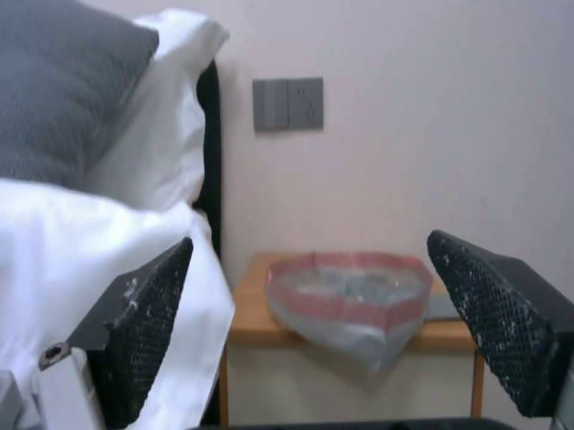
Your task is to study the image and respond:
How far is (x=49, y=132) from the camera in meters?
0.358

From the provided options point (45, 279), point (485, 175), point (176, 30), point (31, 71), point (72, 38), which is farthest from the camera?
point (485, 175)

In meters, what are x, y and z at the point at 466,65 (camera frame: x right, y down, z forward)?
(0.407, -0.261, 0.659)

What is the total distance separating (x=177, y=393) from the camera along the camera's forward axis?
151 mm

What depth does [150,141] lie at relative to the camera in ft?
1.739

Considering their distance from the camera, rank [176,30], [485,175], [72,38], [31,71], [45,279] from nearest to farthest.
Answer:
[45,279]
[31,71]
[72,38]
[176,30]
[485,175]

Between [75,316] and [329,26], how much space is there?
670 mm

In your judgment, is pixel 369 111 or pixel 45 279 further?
pixel 369 111

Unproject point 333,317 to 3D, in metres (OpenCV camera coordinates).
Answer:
(0.059, 0.096, 0.375)

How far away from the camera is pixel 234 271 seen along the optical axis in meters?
0.777

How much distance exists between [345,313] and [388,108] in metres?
0.459

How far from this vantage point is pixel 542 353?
0.072 meters

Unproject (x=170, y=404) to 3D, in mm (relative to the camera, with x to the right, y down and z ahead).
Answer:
(-61, 73, 151)

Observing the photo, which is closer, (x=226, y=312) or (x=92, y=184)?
(x=226, y=312)

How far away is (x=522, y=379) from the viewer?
7.7 cm

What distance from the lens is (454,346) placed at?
0.401 m

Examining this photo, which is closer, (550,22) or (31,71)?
(31,71)

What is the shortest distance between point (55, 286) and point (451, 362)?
1.541 feet

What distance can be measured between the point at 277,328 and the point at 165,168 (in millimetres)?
306

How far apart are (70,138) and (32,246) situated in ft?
0.958

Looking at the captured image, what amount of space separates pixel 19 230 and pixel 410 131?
713mm

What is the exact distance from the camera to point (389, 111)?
2.261ft

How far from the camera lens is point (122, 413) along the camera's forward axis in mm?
76
